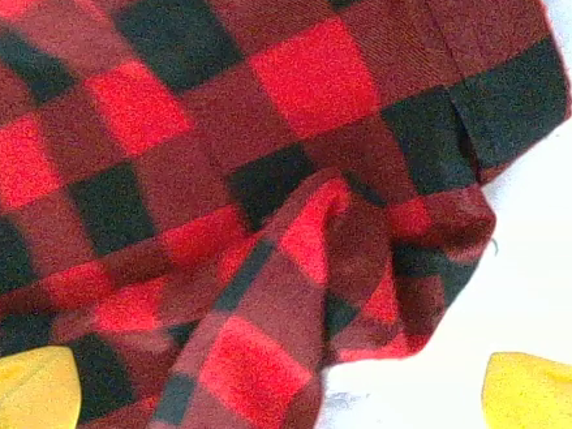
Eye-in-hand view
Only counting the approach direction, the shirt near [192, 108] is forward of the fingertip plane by 14.9 cm.
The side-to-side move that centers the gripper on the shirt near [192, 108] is 4.0 cm to the left.
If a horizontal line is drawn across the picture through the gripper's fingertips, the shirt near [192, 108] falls above it.
